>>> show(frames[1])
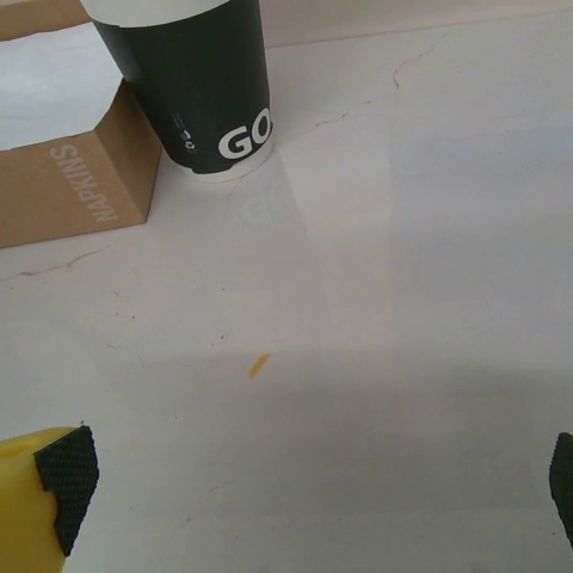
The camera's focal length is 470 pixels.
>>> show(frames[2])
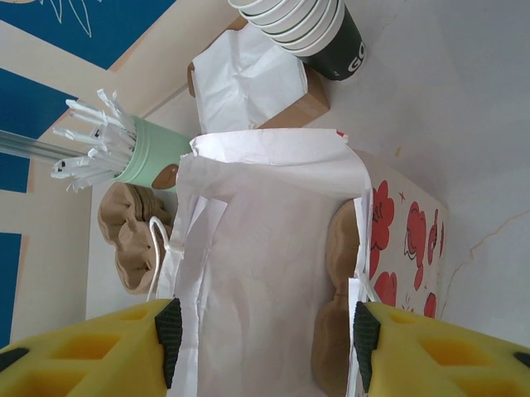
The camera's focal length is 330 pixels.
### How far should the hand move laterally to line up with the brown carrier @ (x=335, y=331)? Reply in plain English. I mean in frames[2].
Just about 7.4cm right.

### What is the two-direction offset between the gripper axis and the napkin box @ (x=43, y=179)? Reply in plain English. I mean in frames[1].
The offset is 13.8cm left and 1.6cm up.

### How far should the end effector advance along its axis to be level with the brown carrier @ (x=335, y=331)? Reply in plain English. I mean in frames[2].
Close to 17.8cm.

